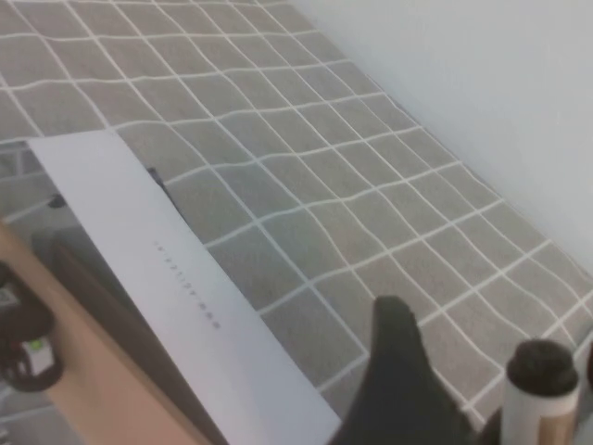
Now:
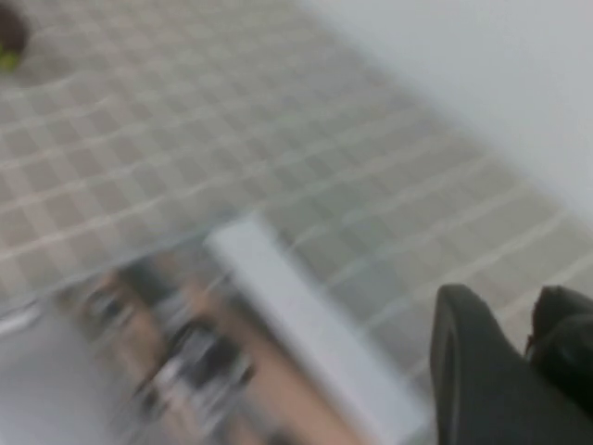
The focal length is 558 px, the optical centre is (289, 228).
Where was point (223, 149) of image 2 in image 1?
[72, 52]
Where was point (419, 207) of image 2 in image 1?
[336, 168]
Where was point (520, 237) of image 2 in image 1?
[453, 220]
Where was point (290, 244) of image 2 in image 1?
[160, 182]
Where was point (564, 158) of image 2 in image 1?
[502, 135]
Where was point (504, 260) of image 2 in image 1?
[438, 242]
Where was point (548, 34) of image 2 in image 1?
out of view
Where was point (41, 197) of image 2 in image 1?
out of view
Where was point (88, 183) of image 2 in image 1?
out of view
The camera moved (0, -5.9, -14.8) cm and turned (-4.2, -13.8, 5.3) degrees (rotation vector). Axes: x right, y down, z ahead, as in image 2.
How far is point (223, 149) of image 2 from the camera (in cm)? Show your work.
Match in image 1: (72, 52)
Lens distortion: small
With the camera's turn undone = (72, 52) rotated by (4.2, 13.8, -5.3) degrees = (196, 33)
Shift in y = 33 - 149 = -116 px
Pixels from centre = 33 - 228 = -195 px
Depth = (focal length * move down - pixels from centre * move ahead) / shift = (558 * (-5.9) - (-195) * (-14.8)) / (-116) = (-3292.2 - 2886) / (-116) = -6178.2 / (-116) = 53.3 cm
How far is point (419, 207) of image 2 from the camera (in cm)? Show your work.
Match in image 1: (336, 168)
Lens distortion: small
With the camera's turn undone = (336, 168) rotated by (4.2, 13.8, -5.3) degrees = (470, 111)
Shift in y = 111 - 207 = -96 px
Pixels from centre = 111 - 228 = -117 px
Depth = (focal length * move down - pixels from centre * move ahead) / shift = (558 * (-5.9) - (-117) * (-14.8)) / (-96) = (-3292.2 - 1731.6) / (-96) = -5023.8 / (-96) = 52.3 cm
